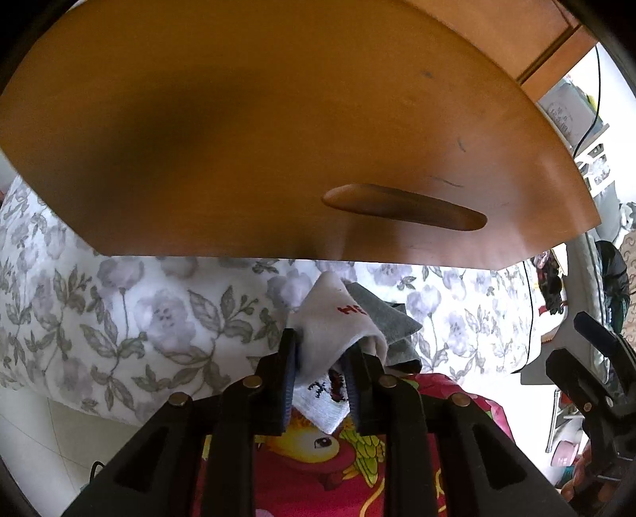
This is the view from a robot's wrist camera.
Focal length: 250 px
How far back from the lens is pixel (x=420, y=286)? (in meters)
0.330m
Can you measure pixel (x=382, y=309) to the white sock at (x=342, y=330)? (in meters)
0.172m
Which is closer: pixel (x=213, y=162), the white sock at (x=342, y=330)?
Pixel (x=213, y=162)
